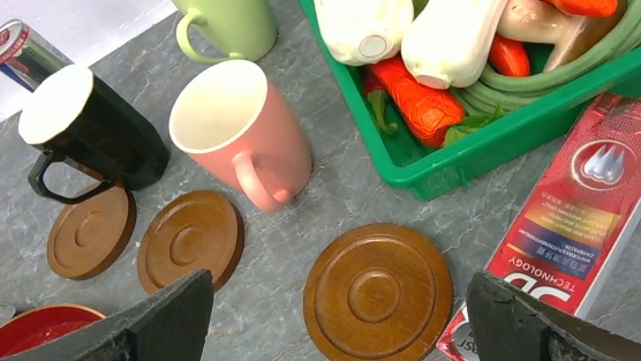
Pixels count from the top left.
Question: The brown wooden coaster near <377, 287> is fixed in place; which horizontal direction should the black mug be shifted to reach it?
Answer: right

Question: On screen, must the brown wooden coaster near <377, 287> move down or up to reach the black mug?
Answer: up

Question: Would the gripper's fingertips pass the black mug on a forward move of 400 millimeters? (Y/N)
Answer: Y

